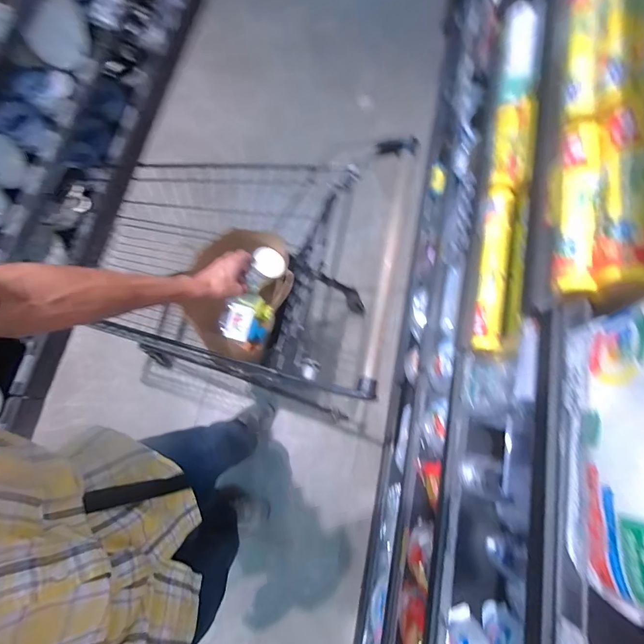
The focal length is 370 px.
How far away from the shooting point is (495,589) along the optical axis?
611mm

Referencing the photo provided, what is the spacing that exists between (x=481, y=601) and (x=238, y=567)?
2.766 ft

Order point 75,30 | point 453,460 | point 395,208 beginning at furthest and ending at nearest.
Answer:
point 395,208
point 75,30
point 453,460

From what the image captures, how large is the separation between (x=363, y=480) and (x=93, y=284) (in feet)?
3.698

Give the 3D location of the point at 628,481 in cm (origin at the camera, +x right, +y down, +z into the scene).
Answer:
(27.4, 14.3, 32.5)

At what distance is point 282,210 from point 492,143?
516mm

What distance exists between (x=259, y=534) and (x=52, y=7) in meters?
1.732

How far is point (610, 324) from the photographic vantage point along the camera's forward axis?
1.297 ft

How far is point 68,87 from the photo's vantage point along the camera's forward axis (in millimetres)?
1173

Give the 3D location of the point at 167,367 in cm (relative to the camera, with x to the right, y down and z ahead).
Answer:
(-58.9, 17.5, 139.1)

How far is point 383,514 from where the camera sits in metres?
1.128

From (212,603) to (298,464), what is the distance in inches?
27.39

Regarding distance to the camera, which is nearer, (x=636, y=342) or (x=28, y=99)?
(x=636, y=342)

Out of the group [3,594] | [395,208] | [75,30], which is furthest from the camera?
[395,208]

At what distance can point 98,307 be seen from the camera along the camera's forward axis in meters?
0.442

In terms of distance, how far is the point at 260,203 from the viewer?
34.73 inches

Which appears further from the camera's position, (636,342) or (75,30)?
(75,30)

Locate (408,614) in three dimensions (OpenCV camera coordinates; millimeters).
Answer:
(183, 621, 762)

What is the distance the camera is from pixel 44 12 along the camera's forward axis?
3.692 feet

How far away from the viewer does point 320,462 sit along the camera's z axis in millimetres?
1331

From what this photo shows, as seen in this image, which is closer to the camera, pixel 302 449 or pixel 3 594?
pixel 3 594

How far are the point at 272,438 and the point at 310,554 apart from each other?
0.398 metres

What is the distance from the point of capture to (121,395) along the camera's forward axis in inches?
53.14
